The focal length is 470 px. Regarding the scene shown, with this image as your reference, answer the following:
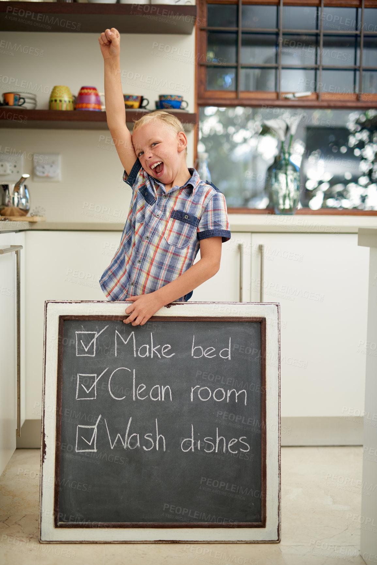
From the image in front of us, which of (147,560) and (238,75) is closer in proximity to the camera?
(147,560)

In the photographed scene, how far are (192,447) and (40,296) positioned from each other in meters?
0.87

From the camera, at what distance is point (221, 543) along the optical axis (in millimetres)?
1272

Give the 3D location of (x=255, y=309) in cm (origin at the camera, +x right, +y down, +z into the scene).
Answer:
(18, 7, 127)

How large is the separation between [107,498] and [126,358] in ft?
1.19

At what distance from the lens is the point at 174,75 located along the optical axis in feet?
7.34

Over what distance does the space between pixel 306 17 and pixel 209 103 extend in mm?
650

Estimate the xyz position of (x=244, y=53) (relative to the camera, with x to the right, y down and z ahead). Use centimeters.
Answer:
(28, -114, 235)

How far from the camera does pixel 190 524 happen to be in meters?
1.23

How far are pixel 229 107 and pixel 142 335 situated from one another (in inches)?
61.4

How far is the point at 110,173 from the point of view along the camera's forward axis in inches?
88.7

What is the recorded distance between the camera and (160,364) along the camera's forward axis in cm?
125

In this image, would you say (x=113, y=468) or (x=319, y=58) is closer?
(x=113, y=468)

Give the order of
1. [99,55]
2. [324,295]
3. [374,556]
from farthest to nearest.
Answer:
[99,55] > [324,295] > [374,556]

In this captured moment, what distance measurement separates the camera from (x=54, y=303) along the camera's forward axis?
125cm

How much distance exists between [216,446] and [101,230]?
0.92 metres

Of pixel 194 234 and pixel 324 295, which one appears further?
pixel 324 295

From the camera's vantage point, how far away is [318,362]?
1869mm

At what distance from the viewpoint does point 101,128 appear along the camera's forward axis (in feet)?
7.23

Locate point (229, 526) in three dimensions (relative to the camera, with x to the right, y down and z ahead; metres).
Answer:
(0.11, 0.64, 1.23)

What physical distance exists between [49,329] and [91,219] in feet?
3.62

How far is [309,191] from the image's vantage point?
8.04 feet

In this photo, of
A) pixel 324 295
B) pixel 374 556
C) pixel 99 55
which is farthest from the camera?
pixel 99 55
